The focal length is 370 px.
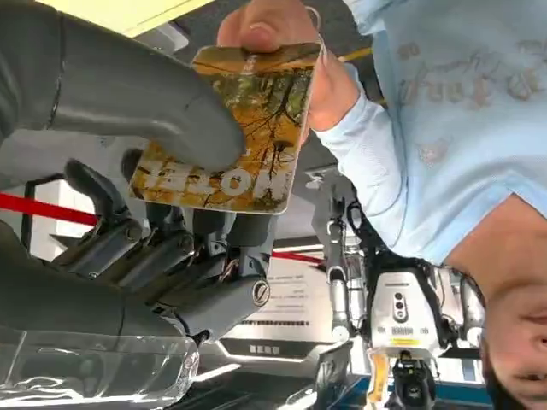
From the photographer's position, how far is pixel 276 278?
810.8cm

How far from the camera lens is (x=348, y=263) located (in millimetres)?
1944

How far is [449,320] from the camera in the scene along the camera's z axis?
5.739 feet

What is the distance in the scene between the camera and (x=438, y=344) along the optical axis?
166.1 cm
